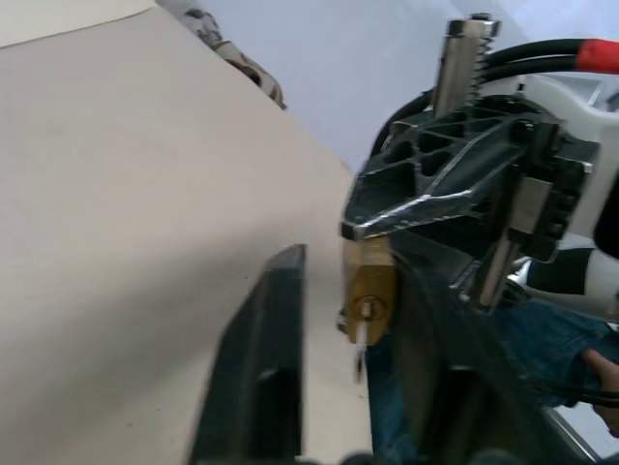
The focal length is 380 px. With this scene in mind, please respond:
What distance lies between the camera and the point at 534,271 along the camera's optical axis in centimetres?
33.4

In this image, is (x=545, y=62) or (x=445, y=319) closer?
(x=445, y=319)

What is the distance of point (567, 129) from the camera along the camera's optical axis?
0.417 feet

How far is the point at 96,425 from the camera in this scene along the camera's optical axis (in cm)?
17.7

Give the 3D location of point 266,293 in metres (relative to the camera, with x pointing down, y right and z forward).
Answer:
(0.012, -0.008, 0.075)

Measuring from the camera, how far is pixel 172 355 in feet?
0.745

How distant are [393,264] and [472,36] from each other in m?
0.083

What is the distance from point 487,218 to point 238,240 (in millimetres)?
243

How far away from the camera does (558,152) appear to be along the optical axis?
0.387 feet

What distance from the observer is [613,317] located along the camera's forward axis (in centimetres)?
28.9

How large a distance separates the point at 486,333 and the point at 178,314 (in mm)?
218

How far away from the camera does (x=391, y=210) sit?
0.087m

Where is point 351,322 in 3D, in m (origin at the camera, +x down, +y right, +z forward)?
(0.020, 0.010, 0.088)

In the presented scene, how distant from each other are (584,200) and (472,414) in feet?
0.331

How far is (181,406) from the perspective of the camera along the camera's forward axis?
211 millimetres

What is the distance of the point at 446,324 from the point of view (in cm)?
6.8

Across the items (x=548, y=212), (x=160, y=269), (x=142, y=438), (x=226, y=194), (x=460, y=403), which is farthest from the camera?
(x=226, y=194)

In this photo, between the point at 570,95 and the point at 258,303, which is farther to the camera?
the point at 570,95

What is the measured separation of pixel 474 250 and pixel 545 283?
0.242 metres

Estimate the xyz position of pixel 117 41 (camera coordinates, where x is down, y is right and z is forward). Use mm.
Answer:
(-200, -199, 388)

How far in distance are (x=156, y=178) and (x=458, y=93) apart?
0.257m

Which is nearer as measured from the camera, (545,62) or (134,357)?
(545,62)

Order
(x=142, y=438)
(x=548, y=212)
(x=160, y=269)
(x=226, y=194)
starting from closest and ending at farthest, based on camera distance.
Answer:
(x=548, y=212) < (x=142, y=438) < (x=160, y=269) < (x=226, y=194)
